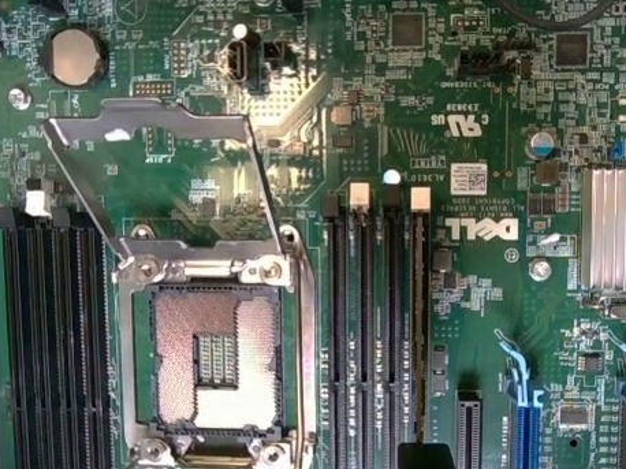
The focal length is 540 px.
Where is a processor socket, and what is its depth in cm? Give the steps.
Location: (213, 356)
Endpoints: (215, 289), (217, 431)
Size in pixels = √((217 - 215)² + (431 - 289)²) = 142 px
Actual size ≈ 5.6 cm
Distance from the camera = focal length × actual size / size in pixels = 540 × 5.6 / 142 = 21.3 cm
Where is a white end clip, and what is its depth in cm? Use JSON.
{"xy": [421, 198], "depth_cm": 17.9}
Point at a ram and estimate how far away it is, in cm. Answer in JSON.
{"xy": [418, 335], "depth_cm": 19.7}
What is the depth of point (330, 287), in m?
0.199
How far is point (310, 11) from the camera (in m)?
0.196
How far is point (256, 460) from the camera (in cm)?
20.8
